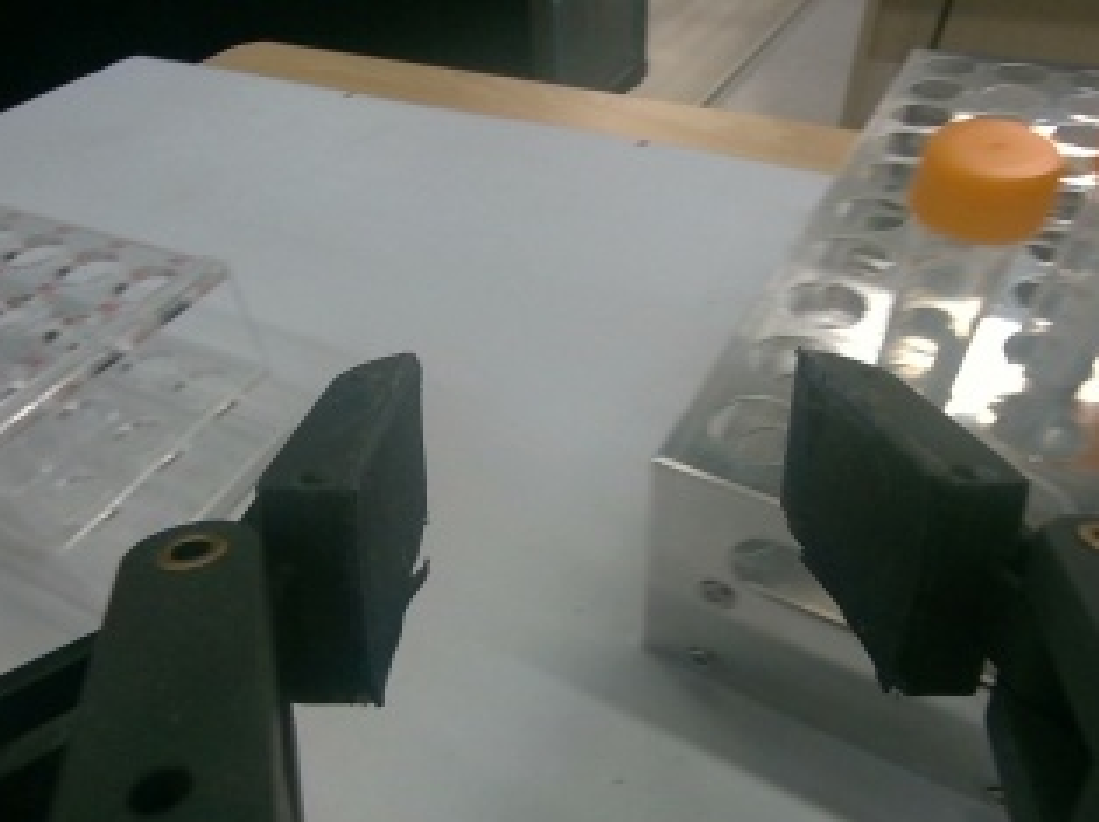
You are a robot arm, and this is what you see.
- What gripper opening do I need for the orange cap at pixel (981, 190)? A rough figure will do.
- 2 cm
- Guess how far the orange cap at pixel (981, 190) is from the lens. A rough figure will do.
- 11 cm
